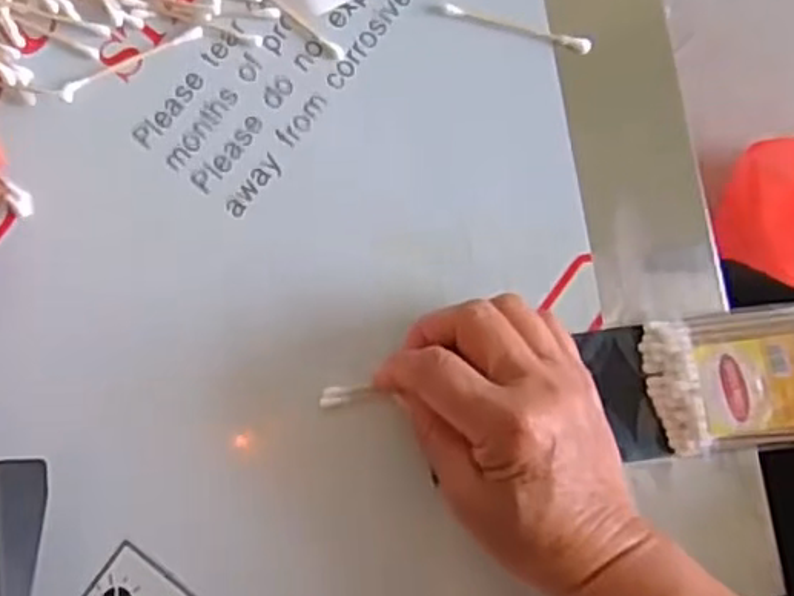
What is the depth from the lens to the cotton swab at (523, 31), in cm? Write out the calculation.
Edges: (435, 8), (592, 49)
True span parallel to the image plane ≈ 7.9 cm
Span in the image = √((592 - 435)² + (49 - 8)²) = 162 px
Focal length ≈ 880 px
Distance = focal length × true span / span in the image = 880 × 7.9 / 162 = 42.9 cm
